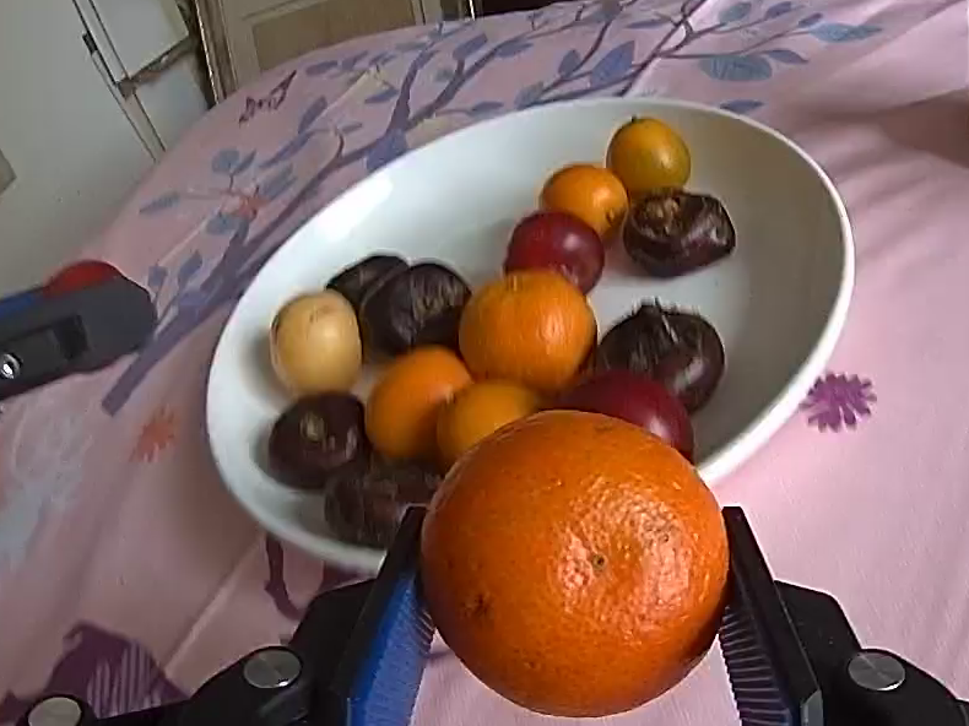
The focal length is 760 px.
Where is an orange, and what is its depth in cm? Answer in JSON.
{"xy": [575, 550], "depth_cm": 9.3}
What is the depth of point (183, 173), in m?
0.557
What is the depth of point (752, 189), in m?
0.309
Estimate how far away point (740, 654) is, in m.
0.096
